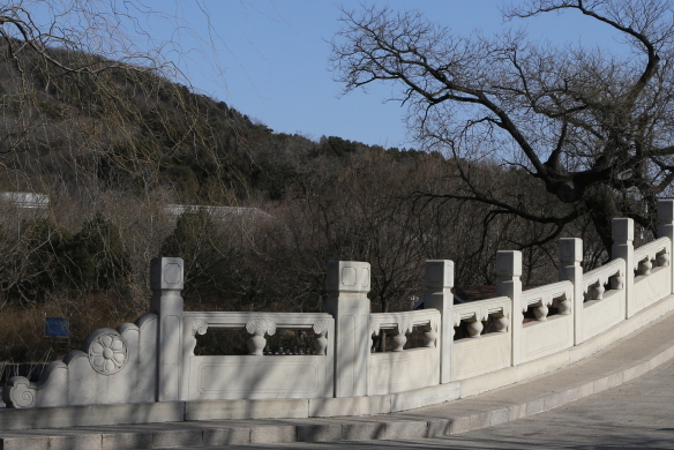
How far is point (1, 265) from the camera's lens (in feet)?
97.4

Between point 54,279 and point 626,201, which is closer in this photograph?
point 626,201

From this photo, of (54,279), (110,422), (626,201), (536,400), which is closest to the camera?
(110,422)

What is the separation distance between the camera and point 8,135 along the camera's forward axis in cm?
700

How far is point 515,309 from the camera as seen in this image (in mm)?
13840

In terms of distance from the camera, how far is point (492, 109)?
23333mm

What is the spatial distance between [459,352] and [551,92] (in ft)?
36.4

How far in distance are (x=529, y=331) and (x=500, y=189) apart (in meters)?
15.4

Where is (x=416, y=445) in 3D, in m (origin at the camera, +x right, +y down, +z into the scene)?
(0.76, 2.11, 10.37)

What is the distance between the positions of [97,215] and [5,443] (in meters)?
17.8

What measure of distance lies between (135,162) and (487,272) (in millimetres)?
20244

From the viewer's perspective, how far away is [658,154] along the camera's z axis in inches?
881

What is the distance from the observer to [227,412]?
1076 cm

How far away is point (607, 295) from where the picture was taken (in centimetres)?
1630

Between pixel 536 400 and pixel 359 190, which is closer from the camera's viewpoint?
pixel 536 400

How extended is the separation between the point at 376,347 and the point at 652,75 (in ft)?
27.7

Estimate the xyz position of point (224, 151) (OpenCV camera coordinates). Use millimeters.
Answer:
(-806, -527, 7798)

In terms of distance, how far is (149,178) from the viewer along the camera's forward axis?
7.94m

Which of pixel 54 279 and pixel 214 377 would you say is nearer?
pixel 214 377

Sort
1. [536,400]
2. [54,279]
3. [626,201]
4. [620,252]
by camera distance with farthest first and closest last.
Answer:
[54,279] → [626,201] → [620,252] → [536,400]

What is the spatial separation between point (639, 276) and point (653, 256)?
62 cm

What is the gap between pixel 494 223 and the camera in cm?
2956

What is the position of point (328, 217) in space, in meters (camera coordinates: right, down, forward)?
(-0.20, -0.18, 25.37)
